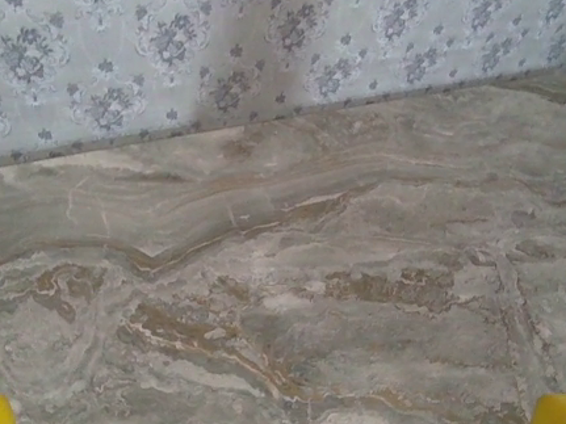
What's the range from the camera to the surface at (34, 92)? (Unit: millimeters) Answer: 414 millimeters
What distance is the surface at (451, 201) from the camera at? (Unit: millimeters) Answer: 520 millimeters
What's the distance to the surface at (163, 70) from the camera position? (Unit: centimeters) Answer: 45.1 centimeters
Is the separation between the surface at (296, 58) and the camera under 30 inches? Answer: Yes
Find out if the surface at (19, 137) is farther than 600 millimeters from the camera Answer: No
